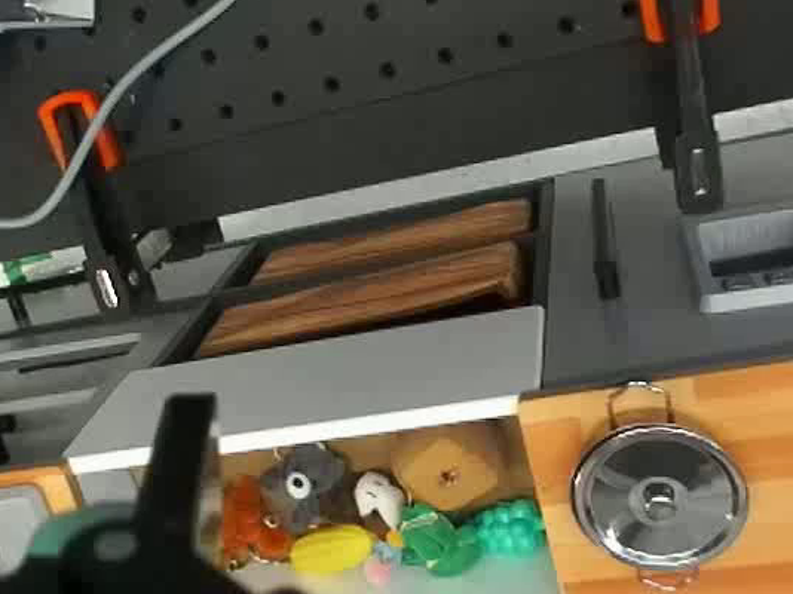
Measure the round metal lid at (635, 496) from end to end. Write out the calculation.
Actual size ~ 10.2 cm
Opposite edges: (572, 496), (747, 496)
Size in pixels = 747 - 572 = 175 px
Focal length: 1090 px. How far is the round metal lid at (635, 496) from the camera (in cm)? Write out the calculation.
Depth = focal length * actual size / size in pixels = 1090 * 10.2 / 175 = 63.5 cm
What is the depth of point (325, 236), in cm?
130.4
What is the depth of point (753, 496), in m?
0.678
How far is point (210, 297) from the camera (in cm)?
117.5
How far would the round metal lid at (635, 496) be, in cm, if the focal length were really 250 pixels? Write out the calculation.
Depth = focal length * actual size / size in pixels = 250 * 10.2 / 175 = 14.6 cm
